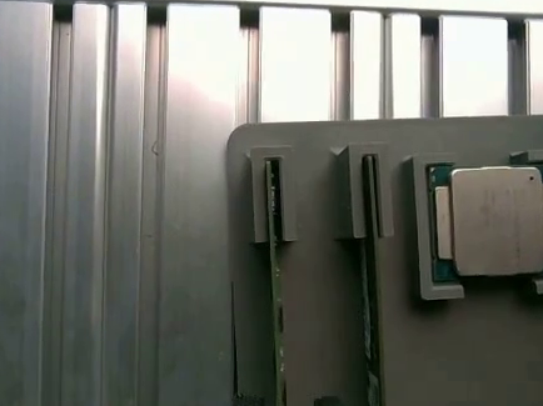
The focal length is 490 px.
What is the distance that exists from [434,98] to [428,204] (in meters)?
0.055

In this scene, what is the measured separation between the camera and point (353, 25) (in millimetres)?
221

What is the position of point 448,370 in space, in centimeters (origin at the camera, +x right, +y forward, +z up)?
(7.3, 20.1, -6.9)

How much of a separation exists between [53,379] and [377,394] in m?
0.132

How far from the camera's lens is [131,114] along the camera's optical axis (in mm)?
212

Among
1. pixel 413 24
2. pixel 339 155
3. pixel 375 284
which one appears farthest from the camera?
pixel 413 24

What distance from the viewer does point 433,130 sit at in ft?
0.691

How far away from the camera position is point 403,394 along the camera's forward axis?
199 mm

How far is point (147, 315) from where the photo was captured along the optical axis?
0.669ft

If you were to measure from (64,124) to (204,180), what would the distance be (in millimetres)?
65

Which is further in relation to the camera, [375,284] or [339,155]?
[339,155]

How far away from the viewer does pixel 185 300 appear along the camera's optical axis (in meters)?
0.204

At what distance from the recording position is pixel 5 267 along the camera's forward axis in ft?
0.661

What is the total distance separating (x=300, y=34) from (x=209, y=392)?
0.521 feet

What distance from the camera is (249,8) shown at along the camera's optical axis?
0.219 metres

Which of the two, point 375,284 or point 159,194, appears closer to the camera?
point 375,284

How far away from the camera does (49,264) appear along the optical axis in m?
0.204

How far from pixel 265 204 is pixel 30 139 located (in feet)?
0.347

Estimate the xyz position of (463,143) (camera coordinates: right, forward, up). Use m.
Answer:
(0.081, 0.211, 0.025)

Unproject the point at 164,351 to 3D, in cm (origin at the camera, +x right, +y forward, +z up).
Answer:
(-4.5, 20.2, -6.2)

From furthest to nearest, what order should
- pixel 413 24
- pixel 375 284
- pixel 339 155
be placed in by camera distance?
1. pixel 413 24
2. pixel 339 155
3. pixel 375 284

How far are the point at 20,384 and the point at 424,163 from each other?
0.188 m
